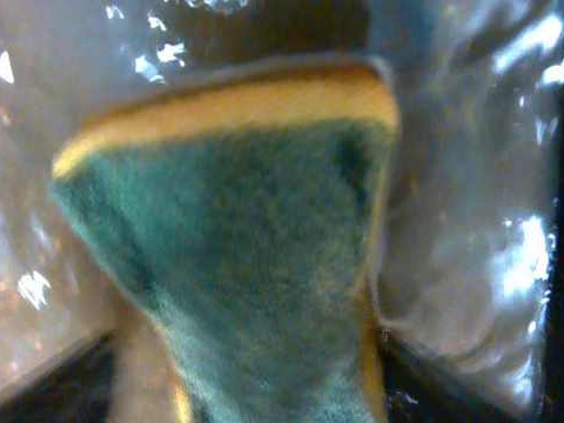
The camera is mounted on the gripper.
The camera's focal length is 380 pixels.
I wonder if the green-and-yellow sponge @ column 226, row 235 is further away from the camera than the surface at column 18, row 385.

Nope.

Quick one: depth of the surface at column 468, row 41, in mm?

71

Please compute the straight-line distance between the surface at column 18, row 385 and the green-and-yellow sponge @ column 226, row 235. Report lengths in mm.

84

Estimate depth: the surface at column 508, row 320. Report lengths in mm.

98

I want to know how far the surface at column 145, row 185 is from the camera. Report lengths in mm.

78

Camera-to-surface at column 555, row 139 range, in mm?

78

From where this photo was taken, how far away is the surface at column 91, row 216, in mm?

81

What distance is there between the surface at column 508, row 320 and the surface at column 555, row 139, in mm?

45

